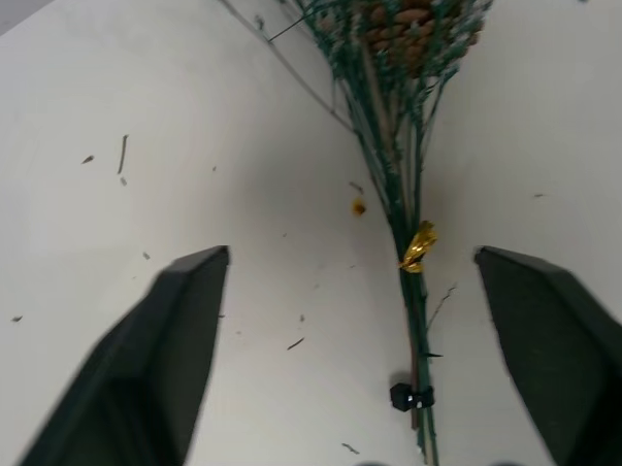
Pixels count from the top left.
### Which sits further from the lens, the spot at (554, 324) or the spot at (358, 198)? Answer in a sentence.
In this photo, of the spot at (358, 198) and the spot at (554, 324), the more distant one is the spot at (358, 198).

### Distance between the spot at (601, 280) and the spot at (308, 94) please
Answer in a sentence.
The estimated distance from the spot at (308, 94) to the spot at (601, 280) is 130 mm.

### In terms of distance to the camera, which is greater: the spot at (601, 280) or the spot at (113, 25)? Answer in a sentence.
Of the spot at (601, 280) and the spot at (113, 25), the one sitting further away is the spot at (113, 25).

